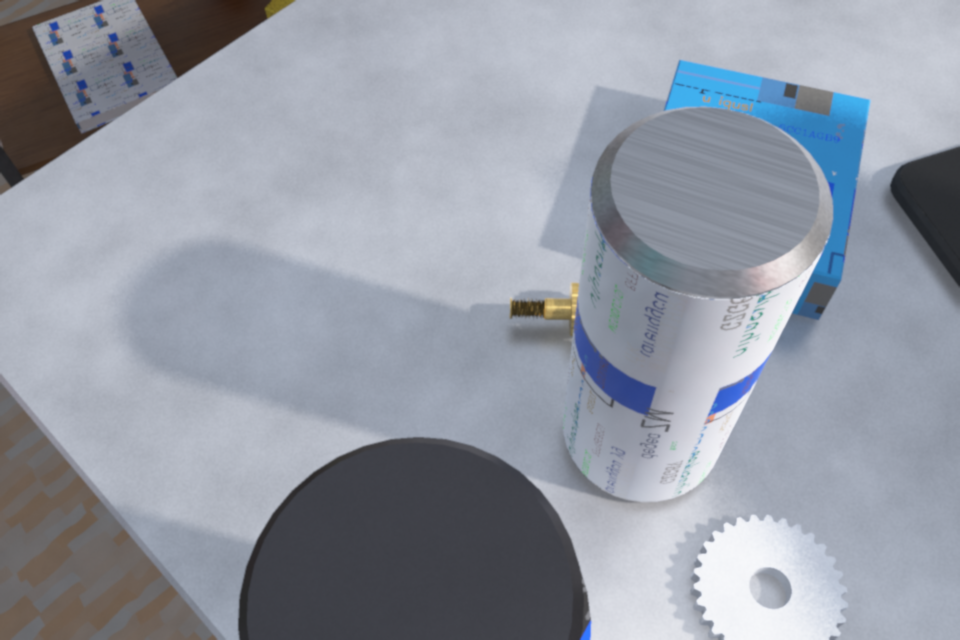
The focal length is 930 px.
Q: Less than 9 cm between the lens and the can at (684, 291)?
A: no
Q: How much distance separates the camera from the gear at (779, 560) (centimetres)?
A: Roughly 28.8 cm.
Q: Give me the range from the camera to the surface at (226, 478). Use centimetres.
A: Looks like 31.5 cm.
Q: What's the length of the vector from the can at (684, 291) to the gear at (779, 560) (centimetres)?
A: Best guess: 13.3 cm.
